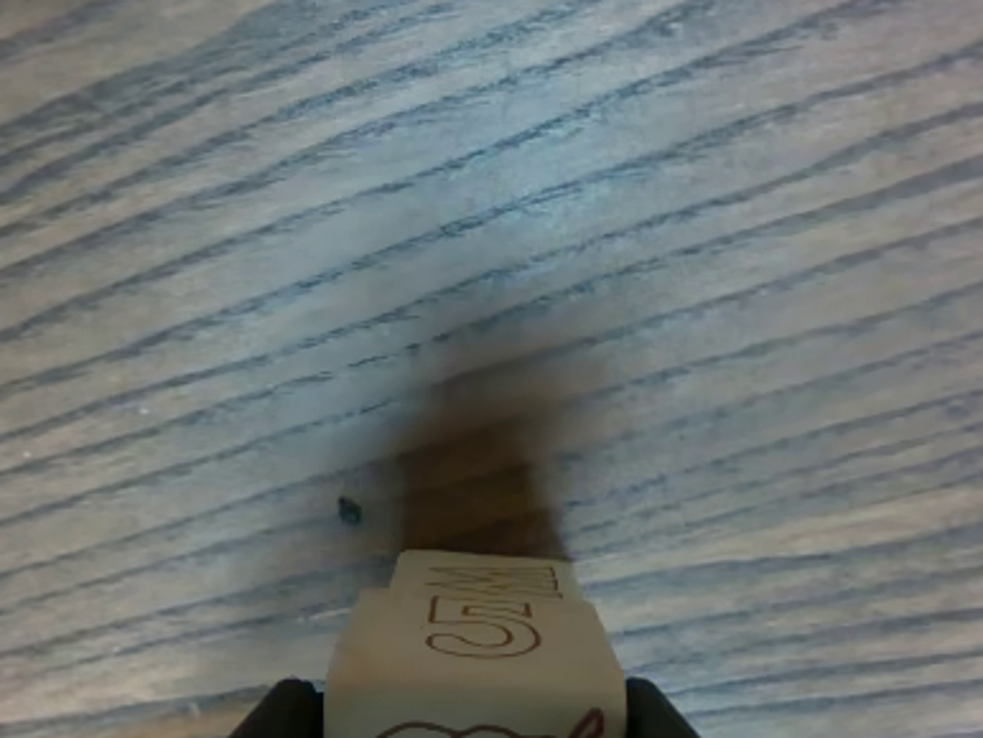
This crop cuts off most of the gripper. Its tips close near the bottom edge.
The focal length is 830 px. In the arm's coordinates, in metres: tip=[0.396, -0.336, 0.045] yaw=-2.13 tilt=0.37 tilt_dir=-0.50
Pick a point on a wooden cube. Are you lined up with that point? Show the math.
Wooden cube: pixel (477, 698)
Going straight down, the gripper lands at: (435, 729)
Error right in the image ≈ 0.005 m
Error up in the image ≈ 0.008 m
Image right, in the arm's axes = (cos(yaw), sin(yaw)) = (cos(-2.13), sin(-2.13)) = (-0.531, -0.848)
Image up, in the arm's axes = (-sin(yaw), cos(yaw)) = (0.848, -0.531)
Move = error right * image right + error up * image up = 0.005 * (-0.531, -0.848) + 0.008 * (0.848, -0.531) = (0.004, -0.008) m
Goal = tip + move = (0.396, -0.336) + (0.004, -0.008) = (0.400, -0.344) m
Distance to move = sqrt(0.004^2 + (-0.008)^2) = 0.009 m
Lined up (within 0.02 m)? 0.009 < 0.02, so yes
